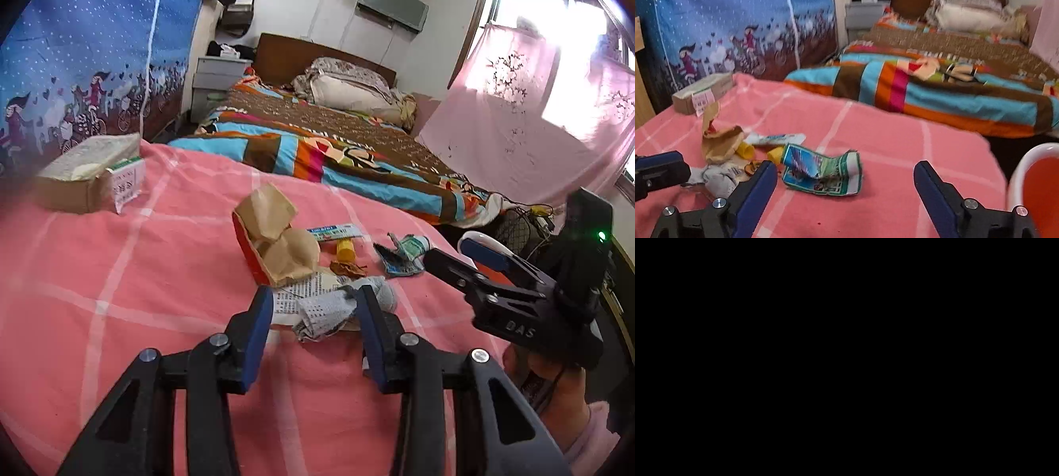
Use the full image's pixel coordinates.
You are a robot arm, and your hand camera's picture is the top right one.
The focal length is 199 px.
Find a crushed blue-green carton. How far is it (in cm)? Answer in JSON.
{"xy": [823, 174], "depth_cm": 14.7}
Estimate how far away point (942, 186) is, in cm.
8.1
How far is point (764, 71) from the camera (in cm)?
100.8
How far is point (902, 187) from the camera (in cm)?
14.9
